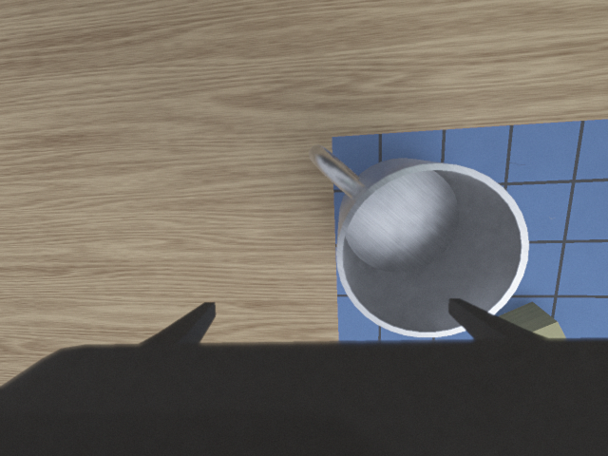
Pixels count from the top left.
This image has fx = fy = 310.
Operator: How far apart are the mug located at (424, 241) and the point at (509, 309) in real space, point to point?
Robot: 9.0cm.
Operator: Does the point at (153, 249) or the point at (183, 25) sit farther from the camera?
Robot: The point at (153, 249).
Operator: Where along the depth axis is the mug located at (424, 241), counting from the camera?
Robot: 23.4cm.
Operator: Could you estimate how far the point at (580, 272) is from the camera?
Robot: 22.9cm.
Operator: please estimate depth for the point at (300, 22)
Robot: 21.2cm.
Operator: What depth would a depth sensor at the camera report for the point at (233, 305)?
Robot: 27.4cm.
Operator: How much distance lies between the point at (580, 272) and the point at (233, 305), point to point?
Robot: 27.7cm.
